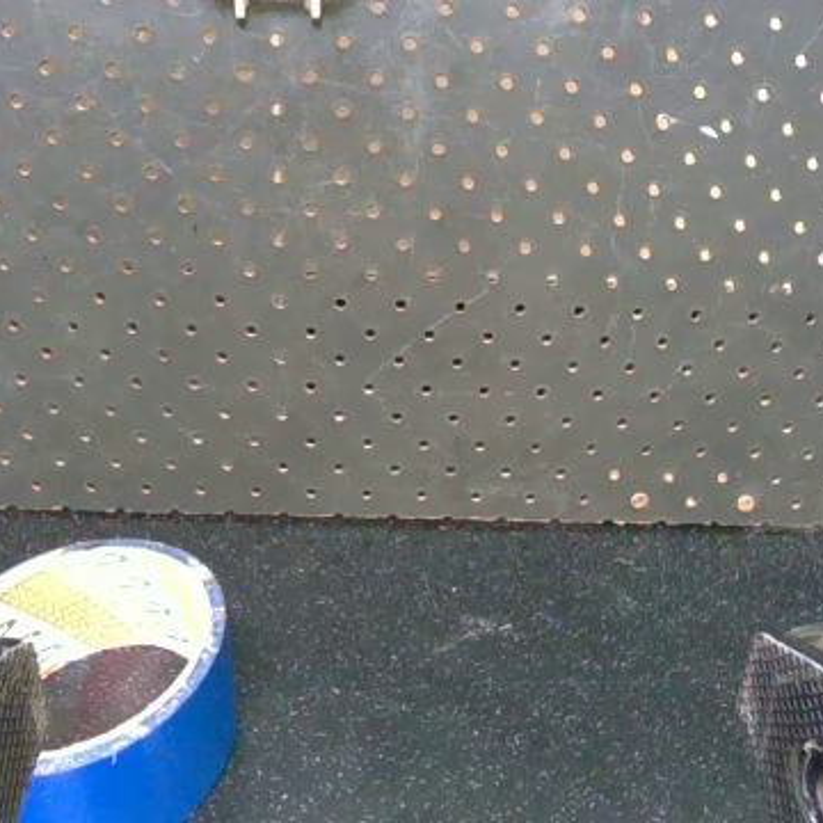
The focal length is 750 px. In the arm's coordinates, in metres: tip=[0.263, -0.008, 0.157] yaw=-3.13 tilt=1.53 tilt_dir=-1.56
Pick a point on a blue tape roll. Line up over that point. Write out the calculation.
Blue tape roll: at (83, 668)
Going straight down, the gripper lands: below the image
Offset right in the image: about -0.112 m
Offset up in the image: about 0.119 m
Image right, in the arm's axes = (cos(yaw), sin(yaw)) = (cos(-3.13), sin(-3.13)) = (-1.000, -0.012)
Image up, in the arm's axes = (-sin(yaw), cos(yaw)) = (0.012, -1.000)
Move = offset right * image right + offset up * image up = -0.112 * (-1.000, -0.012) + 0.119 * (0.012, -1.000) = (0.113, -0.118) m
New position = tip + move = (0.263, -0.008) + (0.113, -0.118) = (0.376, -0.126) m
Length of the move = sqrt(0.113^2 + (-0.118)^2) = 0.163 m
Lined up already (within 0.02 m)? 0.163 >= 0.02, so no
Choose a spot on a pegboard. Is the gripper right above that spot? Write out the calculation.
Pegboard: at (421, 275)
Going straight down, the gripper lands: below the image
Offset right in the image: about 0.010 m
Offset up in the image: about 0.231 m
Image right, in the arm's axes = (cos(yaw), sin(yaw)) = (cos(-3.13), sin(-3.13)) = (-1.000, -0.012)
Image up, in the arm's axes = (-sin(yaw), cos(yaw)) = (0.012, -1.000)
Move = offset right * image right + offset up * image up = 0.010 * (-1.000, -0.012) + 0.231 * (0.012, -1.000) = (-0.007, -0.231) m
New position = tip + move = (0.263, -0.008) + (-0.007, -0.231) = (0.256, -0.239) m
Length of the move = sqrt((-0.007)^2 + (-0.231)^2) = 0.231 m
Lined up (within 0.02 m)? 0.231 >= 0.02, so no
